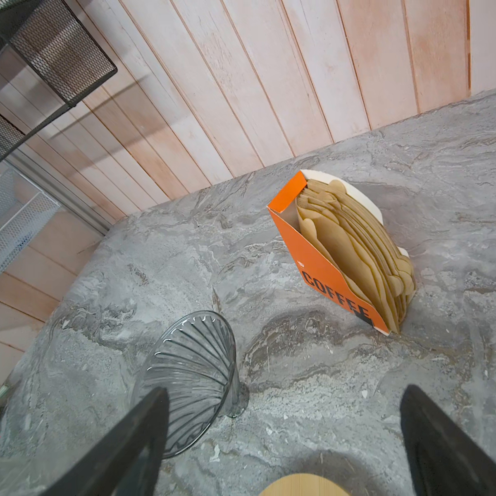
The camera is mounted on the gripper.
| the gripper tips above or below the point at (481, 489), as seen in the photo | above |
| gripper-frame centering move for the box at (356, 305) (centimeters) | 7.0 right, 7.8 down |
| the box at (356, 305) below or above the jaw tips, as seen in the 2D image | above |
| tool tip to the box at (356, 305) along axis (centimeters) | 14.4 |
